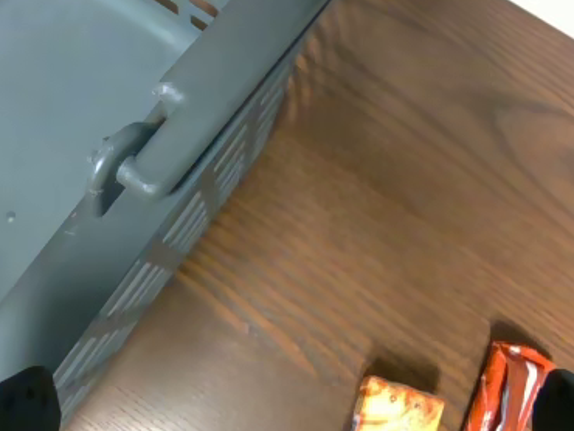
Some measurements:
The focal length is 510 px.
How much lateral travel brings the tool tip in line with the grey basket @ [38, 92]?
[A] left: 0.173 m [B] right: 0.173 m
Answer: A
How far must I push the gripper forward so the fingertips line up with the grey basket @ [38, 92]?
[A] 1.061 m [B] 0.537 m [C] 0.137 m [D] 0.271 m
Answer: D
